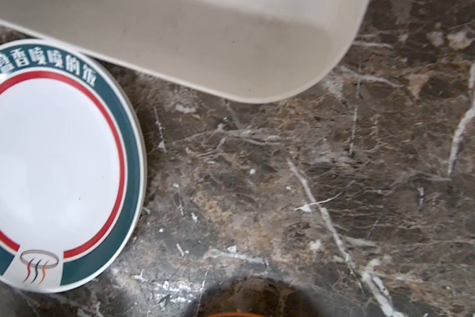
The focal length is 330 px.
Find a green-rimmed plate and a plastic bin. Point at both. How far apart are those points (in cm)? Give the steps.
Green-rimmed plate: pixel (40, 166), depth ≈ 26.6 cm
Plastic bin: pixel (231, 1), depth ≈ 23.3 cm
Gap in the image plane ≈ 19.1 cm
Depth gap = 26.6 - 23.3 = 3.3 cm
Total distance = √(gap in the image plane² + depth gap²) = √(19.1² + 3.3²) = 19.4 cm
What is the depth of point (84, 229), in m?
0.26
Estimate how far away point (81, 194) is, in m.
0.26
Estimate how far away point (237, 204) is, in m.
0.25
